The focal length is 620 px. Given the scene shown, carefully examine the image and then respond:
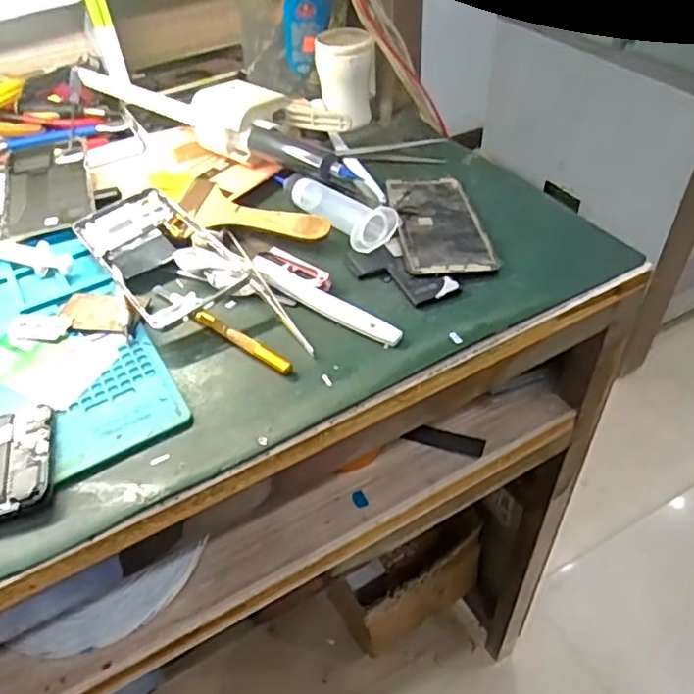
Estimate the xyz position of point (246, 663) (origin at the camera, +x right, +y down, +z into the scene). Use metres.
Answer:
(-0.163, 0.514, 1.007)

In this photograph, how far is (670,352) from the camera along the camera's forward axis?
1397 millimetres

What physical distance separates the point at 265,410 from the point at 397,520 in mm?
180

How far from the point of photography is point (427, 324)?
1.355ft

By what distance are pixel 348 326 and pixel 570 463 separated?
12.87 inches

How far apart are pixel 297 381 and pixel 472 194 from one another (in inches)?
9.65

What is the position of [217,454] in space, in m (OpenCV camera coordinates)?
(-0.073, 0.060, 0.347)

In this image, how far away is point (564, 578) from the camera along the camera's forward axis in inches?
41.50

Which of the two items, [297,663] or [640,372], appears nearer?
[297,663]

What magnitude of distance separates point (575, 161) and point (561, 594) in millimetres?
839

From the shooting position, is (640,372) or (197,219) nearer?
(197,219)

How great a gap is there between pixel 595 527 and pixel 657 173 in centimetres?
64.8

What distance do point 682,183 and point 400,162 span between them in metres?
0.706

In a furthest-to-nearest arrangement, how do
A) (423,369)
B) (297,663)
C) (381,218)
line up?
(297,663)
(381,218)
(423,369)

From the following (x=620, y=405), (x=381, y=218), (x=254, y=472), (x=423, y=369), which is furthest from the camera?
(x=620, y=405)

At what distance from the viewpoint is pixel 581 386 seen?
526 millimetres

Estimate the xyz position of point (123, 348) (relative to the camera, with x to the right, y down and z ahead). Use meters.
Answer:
(-0.148, 0.001, 0.410)

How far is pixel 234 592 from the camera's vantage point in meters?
0.447

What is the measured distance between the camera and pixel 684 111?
3.236ft

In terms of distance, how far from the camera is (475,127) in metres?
1.464

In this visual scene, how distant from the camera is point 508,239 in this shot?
0.475 meters

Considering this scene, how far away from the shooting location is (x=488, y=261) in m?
0.448

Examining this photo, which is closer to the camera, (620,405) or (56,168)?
(56,168)
